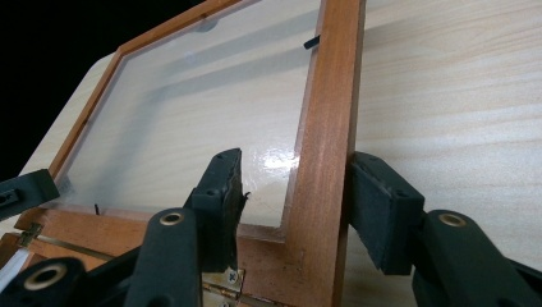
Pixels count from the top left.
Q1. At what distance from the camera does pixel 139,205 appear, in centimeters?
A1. 22.3cm

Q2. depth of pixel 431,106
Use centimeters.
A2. 14.1cm

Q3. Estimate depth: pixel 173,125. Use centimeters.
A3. 26.0cm

